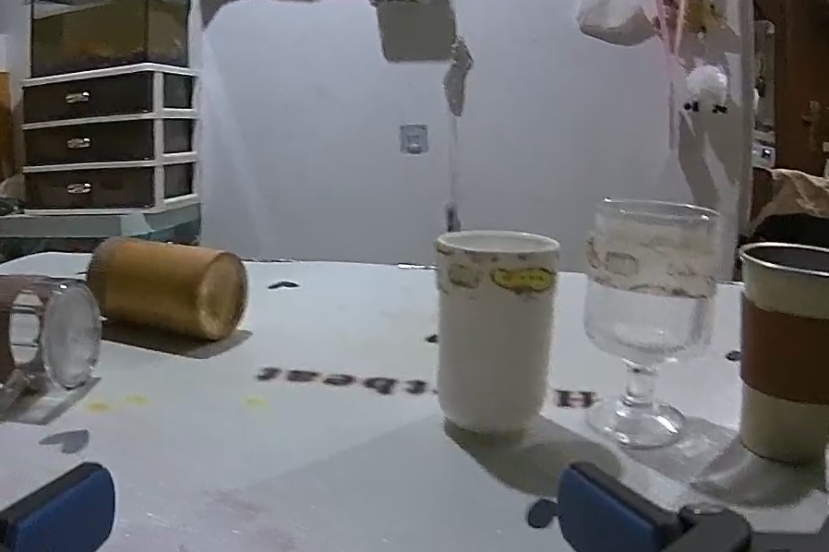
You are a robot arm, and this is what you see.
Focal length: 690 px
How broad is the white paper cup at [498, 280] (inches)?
About 2.3 inches across.
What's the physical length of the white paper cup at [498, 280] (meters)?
It comes to about 0.108 meters.
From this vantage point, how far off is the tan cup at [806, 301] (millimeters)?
271 millimeters or so.
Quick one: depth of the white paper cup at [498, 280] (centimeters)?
Roughly 32.5 centimeters from the viewpoint.
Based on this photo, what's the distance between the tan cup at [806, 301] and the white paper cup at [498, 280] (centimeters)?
15.3 centimeters or so.
